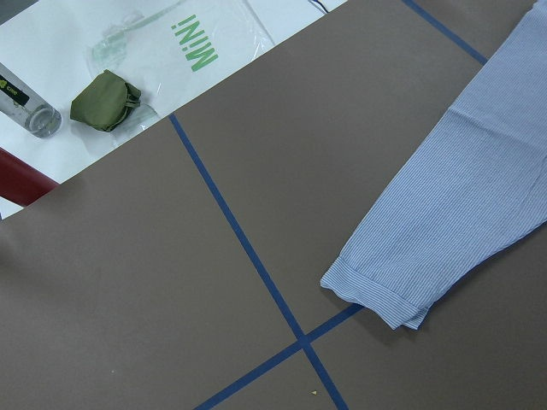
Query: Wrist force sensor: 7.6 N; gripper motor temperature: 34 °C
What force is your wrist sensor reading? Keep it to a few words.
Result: 7.6 N
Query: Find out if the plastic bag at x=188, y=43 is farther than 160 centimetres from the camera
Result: no
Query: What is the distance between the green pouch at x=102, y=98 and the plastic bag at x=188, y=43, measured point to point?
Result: Somewhere around 20.8 centimetres.
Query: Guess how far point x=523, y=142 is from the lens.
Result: 47.5 centimetres, roughly.
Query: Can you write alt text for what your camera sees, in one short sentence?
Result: A sleeve or leg of pale striped fabric lies on a brown surface marked with crossing lines, near a few items on a white area.
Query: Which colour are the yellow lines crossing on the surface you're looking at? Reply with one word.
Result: Blue
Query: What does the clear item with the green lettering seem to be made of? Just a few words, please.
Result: Thin, see-through plastic
